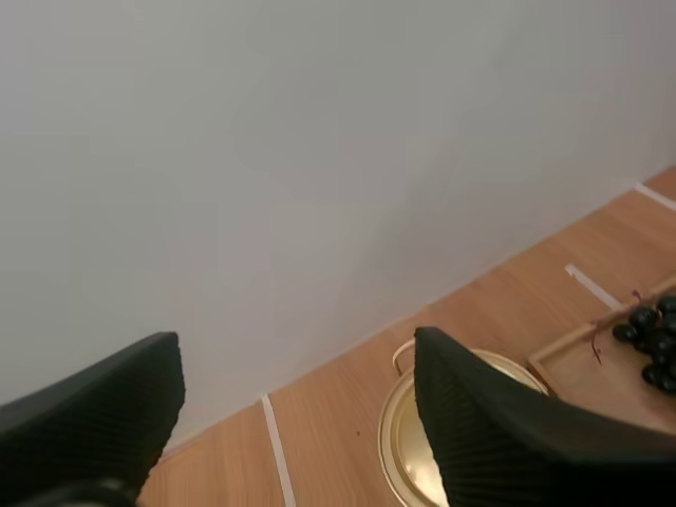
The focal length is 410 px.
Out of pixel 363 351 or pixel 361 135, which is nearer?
pixel 361 135

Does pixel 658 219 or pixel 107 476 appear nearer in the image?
pixel 107 476

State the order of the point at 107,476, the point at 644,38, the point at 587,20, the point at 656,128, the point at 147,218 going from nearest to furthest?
1. the point at 107,476
2. the point at 147,218
3. the point at 587,20
4. the point at 644,38
5. the point at 656,128

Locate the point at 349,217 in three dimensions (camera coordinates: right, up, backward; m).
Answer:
(0.004, 0.038, -0.444)

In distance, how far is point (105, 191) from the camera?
1.103 ft

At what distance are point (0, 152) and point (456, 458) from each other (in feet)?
1.185

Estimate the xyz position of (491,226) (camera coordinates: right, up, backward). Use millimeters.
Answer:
(190, 33, -532)

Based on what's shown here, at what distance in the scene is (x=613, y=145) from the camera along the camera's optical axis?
0.520 metres

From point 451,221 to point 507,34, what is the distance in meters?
0.207

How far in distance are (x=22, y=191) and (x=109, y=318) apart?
5.98 inches

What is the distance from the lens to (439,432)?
0.097m

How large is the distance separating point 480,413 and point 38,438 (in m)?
0.074

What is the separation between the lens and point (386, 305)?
0.554m

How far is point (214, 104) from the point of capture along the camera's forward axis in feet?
1.069

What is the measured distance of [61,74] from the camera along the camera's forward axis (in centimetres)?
27.8

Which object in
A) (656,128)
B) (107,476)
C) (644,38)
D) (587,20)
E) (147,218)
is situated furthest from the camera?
(656,128)

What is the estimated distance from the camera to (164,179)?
0.347 metres

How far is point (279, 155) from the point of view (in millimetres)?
373

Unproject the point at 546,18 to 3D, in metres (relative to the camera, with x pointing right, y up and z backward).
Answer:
(0.190, 0.221, -0.383)

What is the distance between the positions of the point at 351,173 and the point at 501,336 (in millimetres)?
283

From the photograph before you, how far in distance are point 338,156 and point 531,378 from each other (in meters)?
0.282

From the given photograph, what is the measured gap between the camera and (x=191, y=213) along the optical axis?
0.377 metres

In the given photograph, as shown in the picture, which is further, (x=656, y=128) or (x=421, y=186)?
(x=656, y=128)
